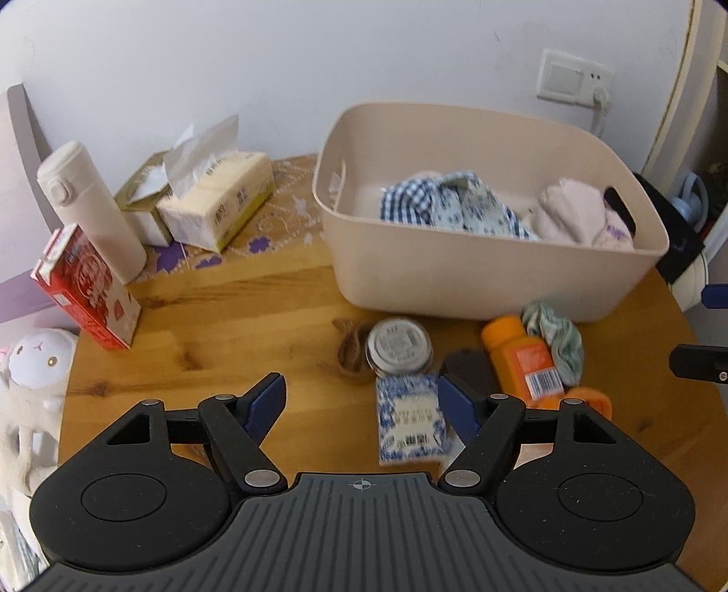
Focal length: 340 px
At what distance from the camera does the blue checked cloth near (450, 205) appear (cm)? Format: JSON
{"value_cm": 22.2}
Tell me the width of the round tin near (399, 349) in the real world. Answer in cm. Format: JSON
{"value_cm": 5.0}
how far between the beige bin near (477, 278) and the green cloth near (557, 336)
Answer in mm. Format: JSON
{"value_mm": 73}
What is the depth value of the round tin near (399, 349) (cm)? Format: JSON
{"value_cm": 26.1}
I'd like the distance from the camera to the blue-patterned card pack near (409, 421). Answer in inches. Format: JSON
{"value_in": 8.9}
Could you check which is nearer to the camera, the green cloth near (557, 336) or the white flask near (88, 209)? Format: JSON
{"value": "green cloth"}
